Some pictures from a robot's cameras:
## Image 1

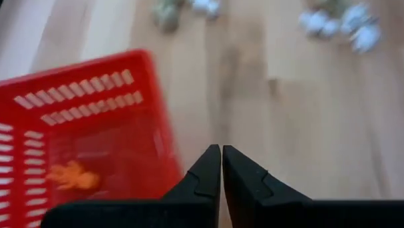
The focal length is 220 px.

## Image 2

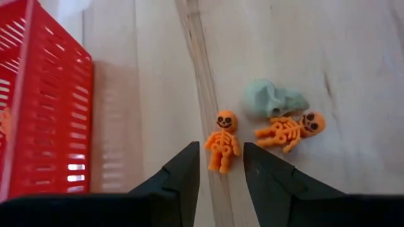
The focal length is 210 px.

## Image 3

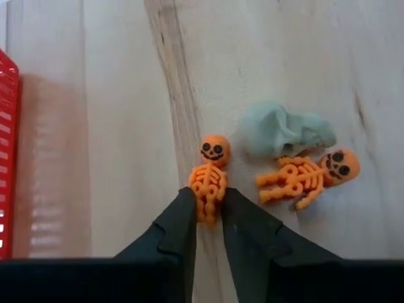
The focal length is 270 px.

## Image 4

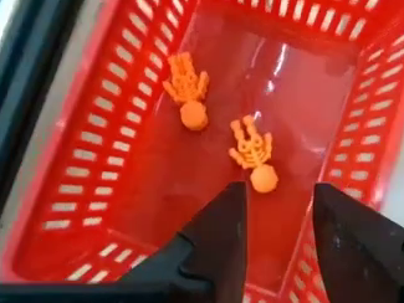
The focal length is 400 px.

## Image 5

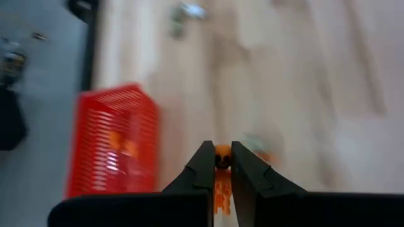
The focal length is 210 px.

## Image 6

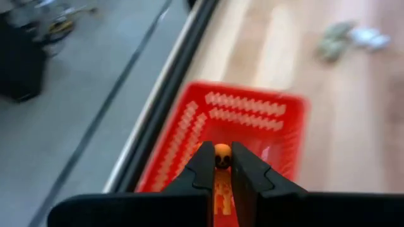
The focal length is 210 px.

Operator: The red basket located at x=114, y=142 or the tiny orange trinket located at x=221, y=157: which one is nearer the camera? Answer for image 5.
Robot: the tiny orange trinket
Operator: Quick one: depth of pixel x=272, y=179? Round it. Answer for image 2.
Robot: approximately 0.07 meters
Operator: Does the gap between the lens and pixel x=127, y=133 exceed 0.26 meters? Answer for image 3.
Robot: no
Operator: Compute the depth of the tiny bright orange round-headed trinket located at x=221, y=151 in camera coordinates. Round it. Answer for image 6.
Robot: approximately 0.10 meters
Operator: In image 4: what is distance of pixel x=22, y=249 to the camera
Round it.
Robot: approximately 0.14 meters
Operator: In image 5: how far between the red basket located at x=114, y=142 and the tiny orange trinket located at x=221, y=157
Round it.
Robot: approximately 0.25 meters
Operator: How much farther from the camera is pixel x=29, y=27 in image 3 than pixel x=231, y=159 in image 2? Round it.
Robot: 0.04 meters
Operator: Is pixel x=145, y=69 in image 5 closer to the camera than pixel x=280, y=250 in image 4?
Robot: no
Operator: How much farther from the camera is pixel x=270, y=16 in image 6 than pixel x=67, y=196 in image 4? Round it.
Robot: 0.14 meters
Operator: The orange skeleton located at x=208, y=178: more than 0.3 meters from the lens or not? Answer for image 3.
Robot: no
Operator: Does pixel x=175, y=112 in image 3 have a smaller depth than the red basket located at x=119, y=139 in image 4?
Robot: yes
